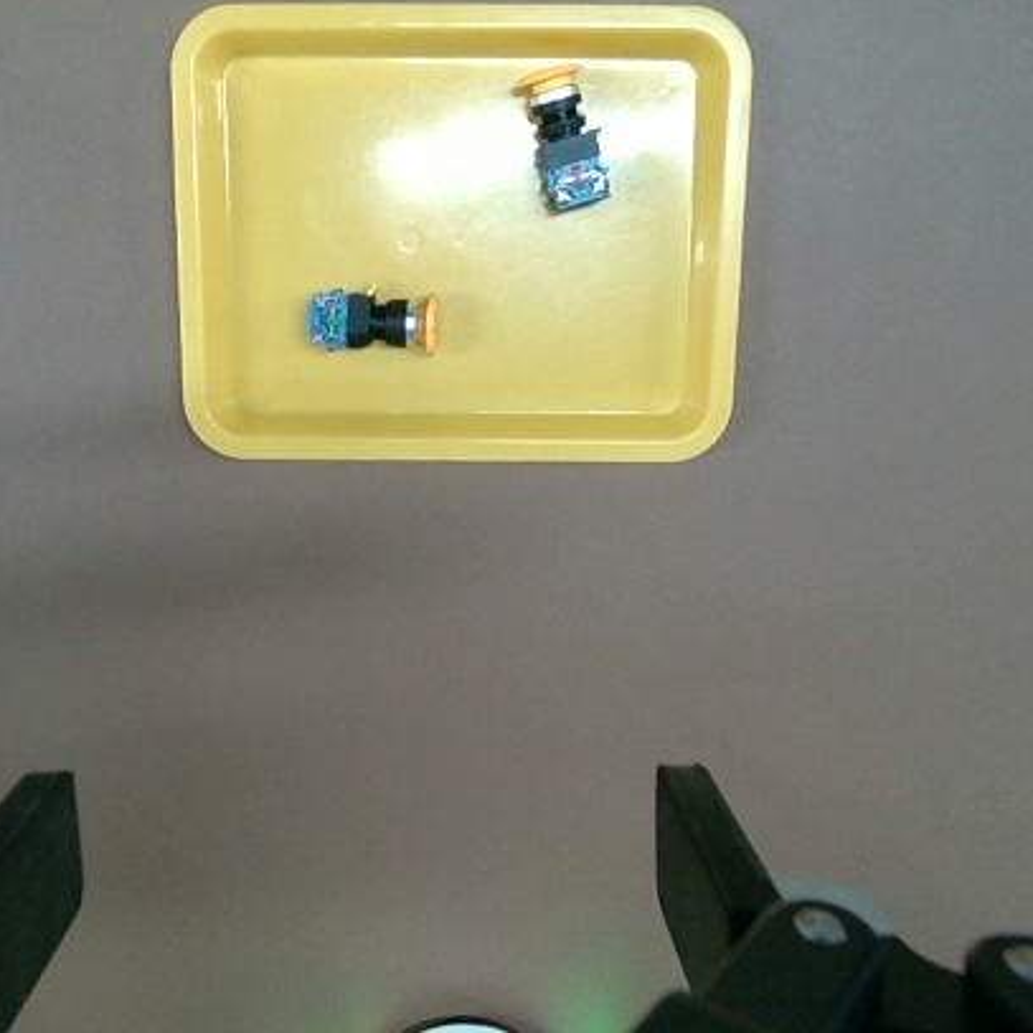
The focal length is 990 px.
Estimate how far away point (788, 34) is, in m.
0.574
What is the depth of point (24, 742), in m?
0.667
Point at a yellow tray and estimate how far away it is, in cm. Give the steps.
Pixel: (453, 437)
Opposite edges: (176, 232), (742, 232)
Size in the image = 742 - 176 = 566 px
True size: about 33.3 cm
Distance = focal length * true size / size in the image = 990 * 33.3 / 566 = 58.2 cm
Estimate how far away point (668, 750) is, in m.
0.658
